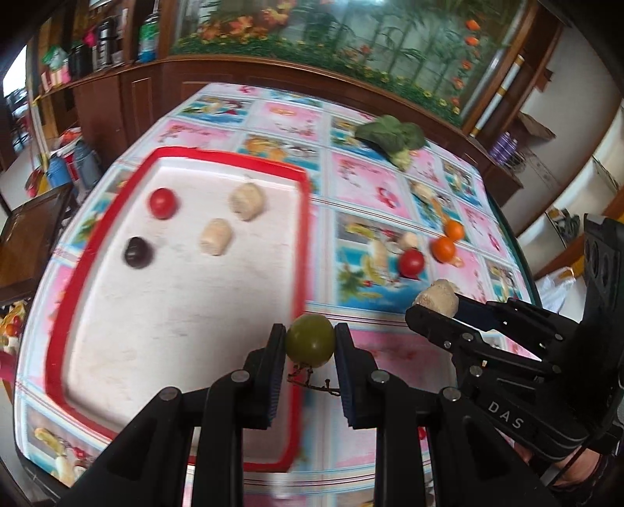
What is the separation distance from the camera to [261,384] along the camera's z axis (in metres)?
0.07

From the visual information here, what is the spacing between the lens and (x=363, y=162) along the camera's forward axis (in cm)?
37.2

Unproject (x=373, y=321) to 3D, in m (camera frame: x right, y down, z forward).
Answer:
(0.062, 0.050, 0.218)

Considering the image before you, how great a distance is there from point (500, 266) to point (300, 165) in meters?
0.41

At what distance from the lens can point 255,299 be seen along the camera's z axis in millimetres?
195

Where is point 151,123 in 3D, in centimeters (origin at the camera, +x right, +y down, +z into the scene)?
(-90.6, -83.5, 96.7)

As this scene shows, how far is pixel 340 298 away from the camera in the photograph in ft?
0.73

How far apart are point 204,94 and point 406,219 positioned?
478 mm

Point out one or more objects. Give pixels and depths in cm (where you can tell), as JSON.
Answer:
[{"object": "dark round fruit", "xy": [137, 252], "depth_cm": 16.4}, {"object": "red tomato", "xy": [162, 203], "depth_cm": 19.2}, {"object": "painted glass panel", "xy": [351, 46]}, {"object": "green grape-like fruit", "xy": [311, 339], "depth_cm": 10.6}, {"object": "red-rimmed white tray", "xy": [62, 331]}]

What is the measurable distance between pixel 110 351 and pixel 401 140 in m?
0.50

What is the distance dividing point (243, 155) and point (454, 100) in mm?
1415

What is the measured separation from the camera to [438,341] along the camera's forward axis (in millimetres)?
126

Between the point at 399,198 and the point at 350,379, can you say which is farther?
the point at 399,198

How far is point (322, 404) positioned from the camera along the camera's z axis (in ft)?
0.54

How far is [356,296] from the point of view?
227 mm

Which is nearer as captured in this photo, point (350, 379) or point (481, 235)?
point (350, 379)

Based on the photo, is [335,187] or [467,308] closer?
[467,308]

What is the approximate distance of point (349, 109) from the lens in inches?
18.17
